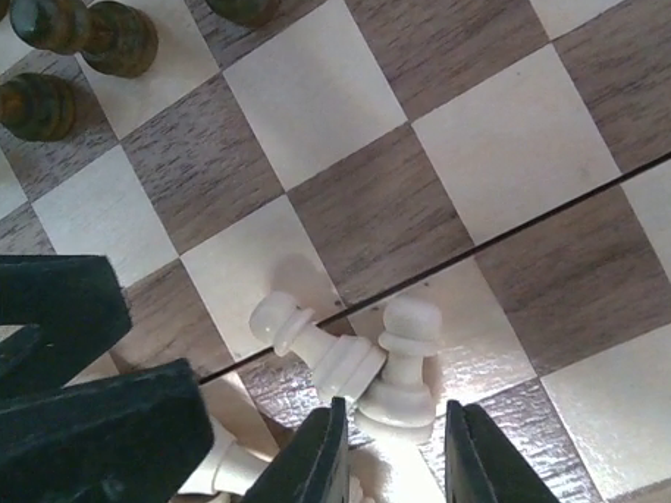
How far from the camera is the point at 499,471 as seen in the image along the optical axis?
0.217 ft

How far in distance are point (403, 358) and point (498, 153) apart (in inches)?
1.78

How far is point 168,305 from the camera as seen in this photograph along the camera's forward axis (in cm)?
13.9

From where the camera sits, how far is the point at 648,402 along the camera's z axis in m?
0.109

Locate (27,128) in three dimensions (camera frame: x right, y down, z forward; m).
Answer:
(-0.068, -0.027, 0.131)

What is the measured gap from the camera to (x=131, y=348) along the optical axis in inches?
5.66

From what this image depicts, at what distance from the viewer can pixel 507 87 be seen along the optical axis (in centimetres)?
10.7

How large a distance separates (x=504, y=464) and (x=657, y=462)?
0.209 feet

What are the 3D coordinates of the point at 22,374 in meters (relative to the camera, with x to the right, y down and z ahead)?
(-0.053, 0.021, 0.101)

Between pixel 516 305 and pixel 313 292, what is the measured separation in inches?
1.69

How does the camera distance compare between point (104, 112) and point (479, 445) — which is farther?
point (104, 112)

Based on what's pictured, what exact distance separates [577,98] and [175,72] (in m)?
0.085

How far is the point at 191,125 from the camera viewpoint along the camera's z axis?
129mm

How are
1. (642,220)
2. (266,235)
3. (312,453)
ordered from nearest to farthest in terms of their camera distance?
(312,453)
(642,220)
(266,235)

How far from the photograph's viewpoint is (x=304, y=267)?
0.126 metres

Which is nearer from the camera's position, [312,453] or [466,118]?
[312,453]

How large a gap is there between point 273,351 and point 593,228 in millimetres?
73

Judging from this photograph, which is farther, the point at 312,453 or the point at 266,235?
the point at 266,235

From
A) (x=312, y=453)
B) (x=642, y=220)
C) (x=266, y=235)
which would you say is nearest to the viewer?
(x=312, y=453)

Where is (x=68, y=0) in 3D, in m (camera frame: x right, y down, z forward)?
(-0.049, -0.047, 0.108)

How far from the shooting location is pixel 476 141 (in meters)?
0.110

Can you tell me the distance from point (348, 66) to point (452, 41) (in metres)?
0.021

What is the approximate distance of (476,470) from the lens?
6.7cm
